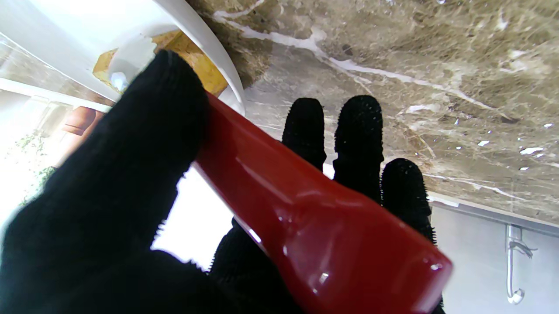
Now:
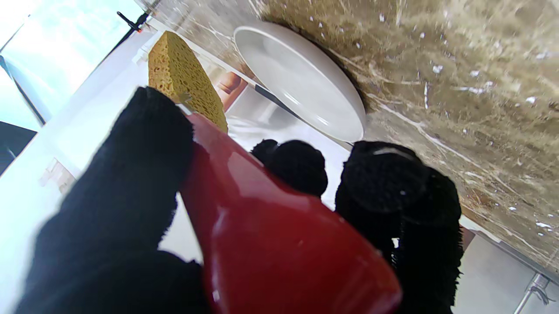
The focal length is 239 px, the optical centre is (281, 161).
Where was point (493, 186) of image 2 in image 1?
[452, 116]
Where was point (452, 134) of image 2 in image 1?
[370, 28]
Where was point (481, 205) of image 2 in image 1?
[437, 160]
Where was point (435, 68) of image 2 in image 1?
out of view
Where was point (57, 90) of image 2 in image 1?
out of view
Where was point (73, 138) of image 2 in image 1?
out of view
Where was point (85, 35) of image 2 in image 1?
out of view
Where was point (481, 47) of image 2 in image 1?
out of view
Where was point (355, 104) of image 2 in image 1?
[193, 32]
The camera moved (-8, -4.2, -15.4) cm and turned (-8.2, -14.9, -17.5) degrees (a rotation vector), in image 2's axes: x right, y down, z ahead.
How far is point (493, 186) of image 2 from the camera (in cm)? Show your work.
In image 1: (452, 116)
Lens distortion: small
Without the rotation = (452, 116) rotated by (8.2, 14.9, 17.5) degrees = (592, 144)
Disparity in x = 592 − 493 = 99 px
Pixels from centre = 592 − 281 = 311 px
Depth = (focal length × move right − pixels from centre × move ahead) ÷ disparity = (239 × (-8) − 311 × (-15.4)) ÷ 99 = (-1912 − (-4789.4)) ÷ 99 = 2877.4 ÷ 99 = 29.1 cm
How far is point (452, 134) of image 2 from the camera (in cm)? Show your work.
In image 1: (370, 28)
Lens distortion: small
Without the rotation = (370, 28) rotated by (8.2, 14.9, 17.5) degrees = (520, 4)
Disparity in y = 4 − 134 = -130 px
Pixels from centre = 4 − 161 = -157 px
Depth = (focal length × move down − pixels from centre × move ahead) ÷ disparity = (239 × (-4.2) − (-157) × (-15.4)) ÷ (-130) = (-1003.8 − 2417.8) ÷ (-130) = -3421.6 ÷ (-130) = 26.3 cm
